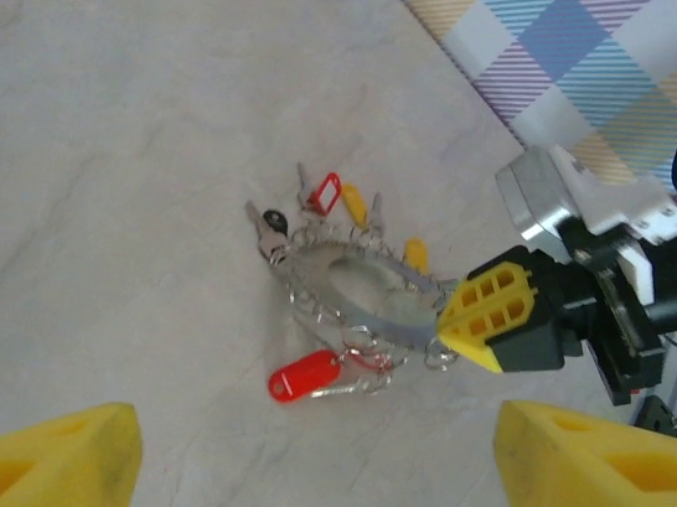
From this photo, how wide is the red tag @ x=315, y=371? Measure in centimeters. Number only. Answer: 2.0
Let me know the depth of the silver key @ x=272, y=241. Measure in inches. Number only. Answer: 14.8
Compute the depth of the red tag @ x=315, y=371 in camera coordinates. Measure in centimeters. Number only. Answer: 31.4
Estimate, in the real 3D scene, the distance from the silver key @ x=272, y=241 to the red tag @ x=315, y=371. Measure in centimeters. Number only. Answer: 11.0
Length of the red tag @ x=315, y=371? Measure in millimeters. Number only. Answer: 49
